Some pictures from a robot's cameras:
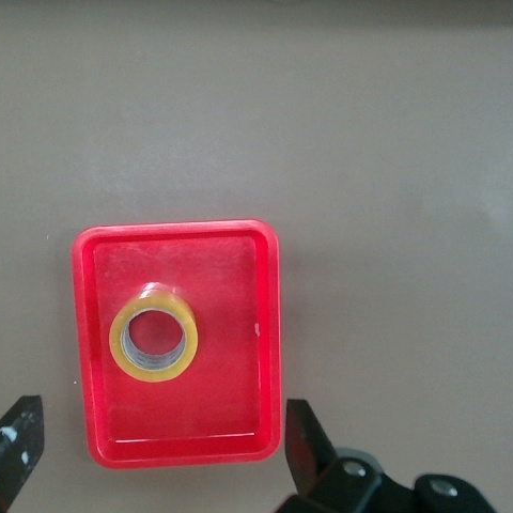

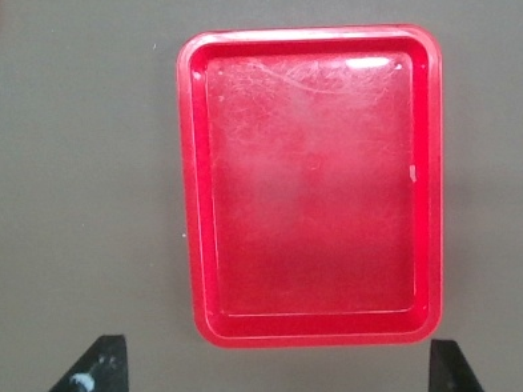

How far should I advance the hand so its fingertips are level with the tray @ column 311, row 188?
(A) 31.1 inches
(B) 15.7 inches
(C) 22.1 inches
B
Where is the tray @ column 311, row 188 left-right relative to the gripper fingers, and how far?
0.3 inches right
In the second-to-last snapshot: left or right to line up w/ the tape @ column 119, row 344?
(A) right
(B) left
B
